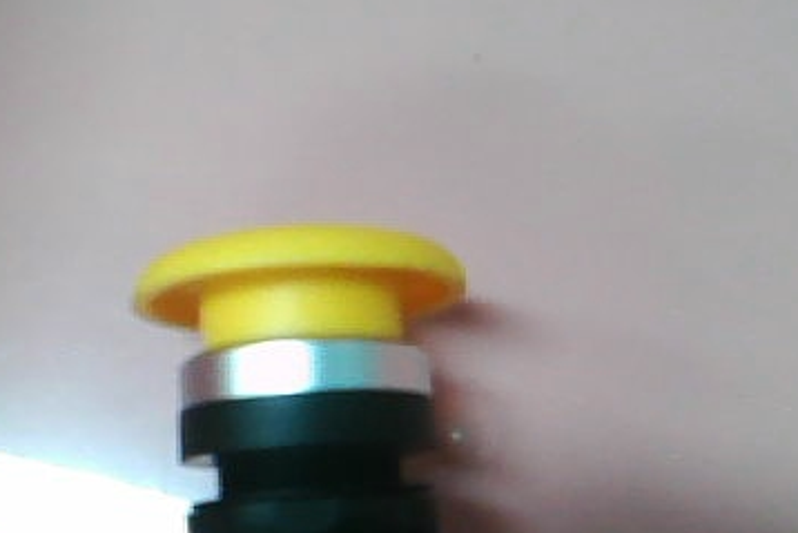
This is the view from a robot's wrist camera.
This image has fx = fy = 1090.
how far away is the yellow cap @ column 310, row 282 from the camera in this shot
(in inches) approximately 4.5 in
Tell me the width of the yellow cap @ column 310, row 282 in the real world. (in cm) approximately 1.1 cm
